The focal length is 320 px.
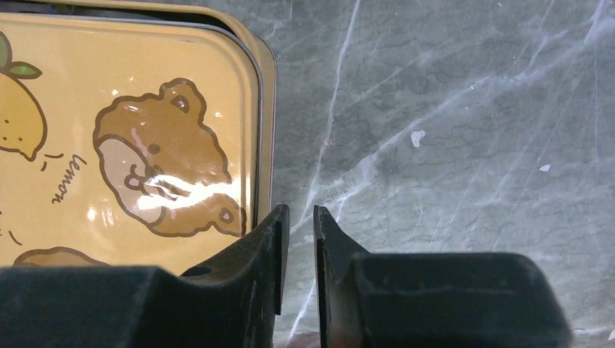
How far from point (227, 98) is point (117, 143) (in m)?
0.045

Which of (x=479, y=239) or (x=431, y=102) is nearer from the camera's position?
(x=431, y=102)

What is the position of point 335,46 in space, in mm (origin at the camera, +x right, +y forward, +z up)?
(12, 164, 66)

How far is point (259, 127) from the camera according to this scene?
4.62 inches

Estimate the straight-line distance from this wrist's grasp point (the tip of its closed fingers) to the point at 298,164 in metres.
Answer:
0.040

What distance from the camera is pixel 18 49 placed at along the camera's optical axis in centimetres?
10.2

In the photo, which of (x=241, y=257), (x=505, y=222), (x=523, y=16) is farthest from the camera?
(x=505, y=222)

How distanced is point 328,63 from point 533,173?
133 mm

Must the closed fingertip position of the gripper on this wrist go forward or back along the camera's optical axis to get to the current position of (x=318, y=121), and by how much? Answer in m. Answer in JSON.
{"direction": "forward", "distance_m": 0.025}

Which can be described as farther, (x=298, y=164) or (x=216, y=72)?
(x=298, y=164)

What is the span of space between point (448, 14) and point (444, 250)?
0.440 feet

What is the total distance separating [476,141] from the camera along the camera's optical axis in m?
0.175

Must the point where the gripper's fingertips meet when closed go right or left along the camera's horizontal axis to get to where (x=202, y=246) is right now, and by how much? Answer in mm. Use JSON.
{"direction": "left", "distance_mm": 39}

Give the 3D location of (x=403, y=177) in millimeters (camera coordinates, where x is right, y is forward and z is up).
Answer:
(52, 182, -3)

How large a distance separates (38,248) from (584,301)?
0.998 feet

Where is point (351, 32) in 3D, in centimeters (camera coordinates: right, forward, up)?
(2.0, 16.1, 7.2)

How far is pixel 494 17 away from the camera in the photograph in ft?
0.516

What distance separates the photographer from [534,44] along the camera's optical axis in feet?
0.526

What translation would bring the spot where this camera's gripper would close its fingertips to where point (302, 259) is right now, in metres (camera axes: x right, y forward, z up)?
(-0.001, 0.050, -0.036)

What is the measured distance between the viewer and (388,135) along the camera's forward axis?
0.576 feet

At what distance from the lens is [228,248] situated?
9.5 centimetres

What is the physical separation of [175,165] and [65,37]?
52 millimetres

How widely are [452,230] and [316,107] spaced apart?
11.0 cm

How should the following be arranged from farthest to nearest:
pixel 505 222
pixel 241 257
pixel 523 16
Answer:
pixel 505 222, pixel 523 16, pixel 241 257

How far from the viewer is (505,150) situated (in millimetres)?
176

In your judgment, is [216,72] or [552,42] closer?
[216,72]

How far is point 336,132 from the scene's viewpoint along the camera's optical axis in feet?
0.578
